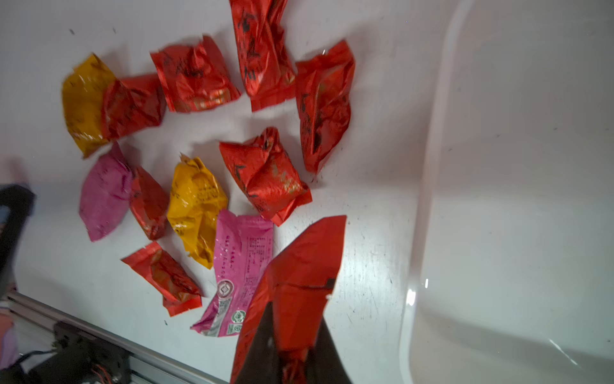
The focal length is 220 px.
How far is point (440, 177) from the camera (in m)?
0.168
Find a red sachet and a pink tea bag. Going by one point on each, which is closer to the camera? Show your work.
Red sachet: at (256, 160), depth ≈ 18.6 cm
Pink tea bag: at (244, 235), depth ≈ 21.2 cm
Comparison: 18.6 < 21.2
Closer: red sachet
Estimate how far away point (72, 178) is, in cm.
34.0
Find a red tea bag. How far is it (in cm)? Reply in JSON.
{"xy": [133, 103], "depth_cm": 22.3}
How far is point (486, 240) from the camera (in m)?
0.161
